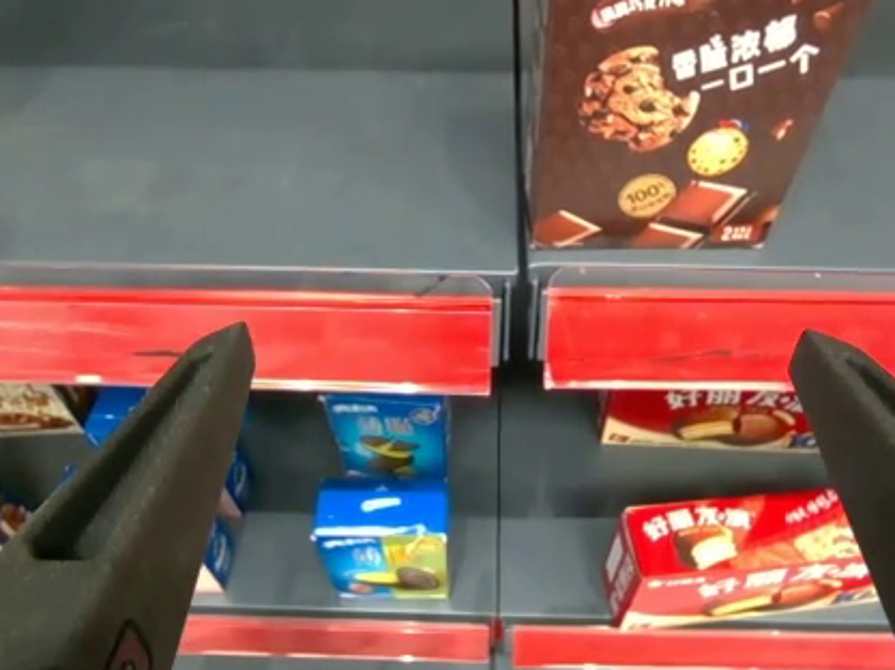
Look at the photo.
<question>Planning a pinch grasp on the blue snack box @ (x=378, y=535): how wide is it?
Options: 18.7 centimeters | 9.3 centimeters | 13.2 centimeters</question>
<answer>9.3 centimeters</answer>
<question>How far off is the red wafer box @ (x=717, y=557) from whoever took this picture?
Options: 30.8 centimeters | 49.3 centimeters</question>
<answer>49.3 centimeters</answer>
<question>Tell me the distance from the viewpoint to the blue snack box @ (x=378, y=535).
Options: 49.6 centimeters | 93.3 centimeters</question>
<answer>49.6 centimeters</answer>
